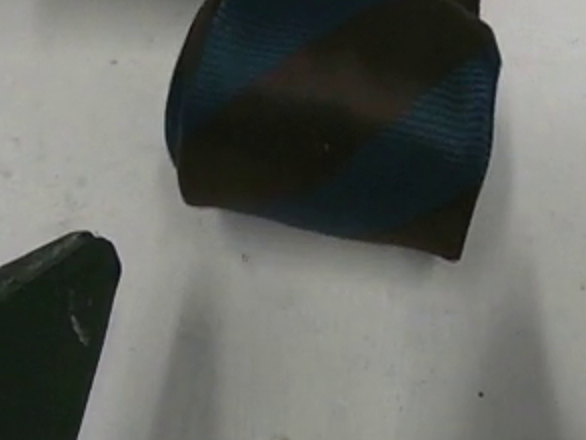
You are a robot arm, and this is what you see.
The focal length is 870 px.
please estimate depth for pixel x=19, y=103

228 mm.

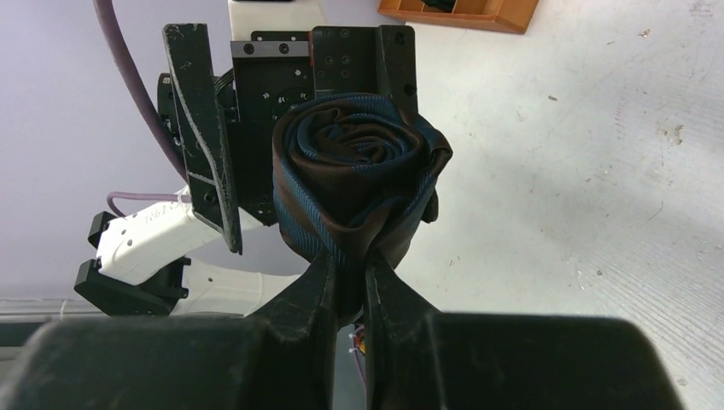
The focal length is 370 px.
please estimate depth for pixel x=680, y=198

281 mm.

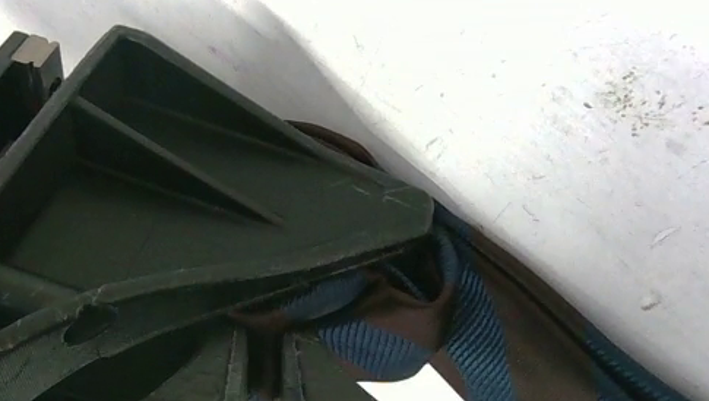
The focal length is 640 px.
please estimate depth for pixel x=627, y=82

115 mm.

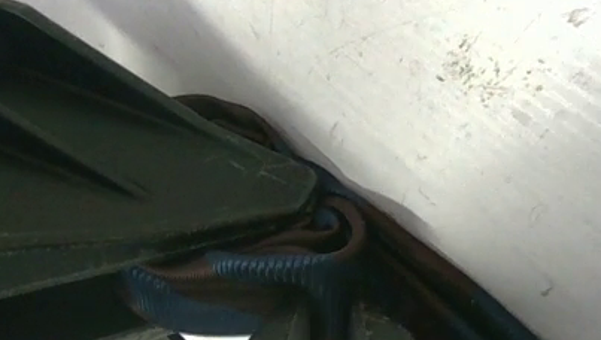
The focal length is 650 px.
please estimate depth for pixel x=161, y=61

190 mm.

